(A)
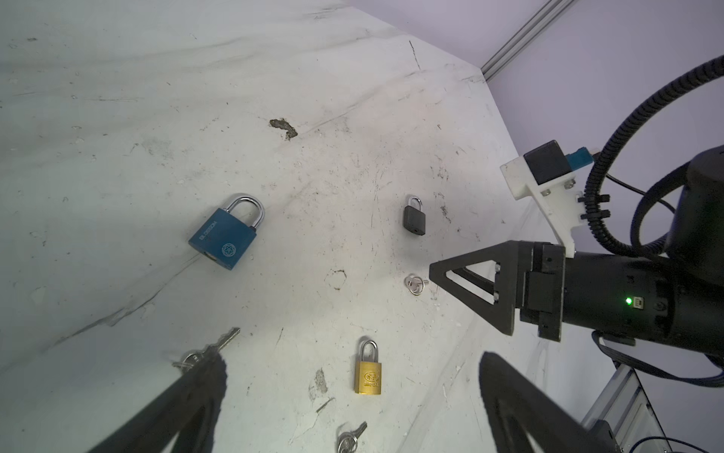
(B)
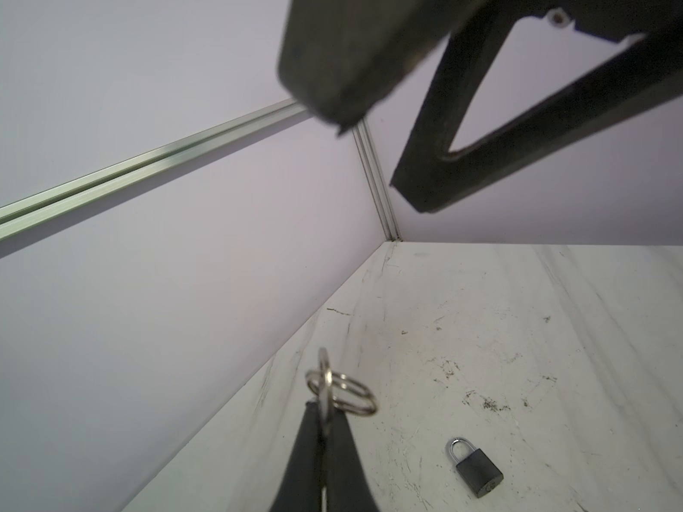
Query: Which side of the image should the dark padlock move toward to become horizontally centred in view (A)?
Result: Right.
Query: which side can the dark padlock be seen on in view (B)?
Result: Right.
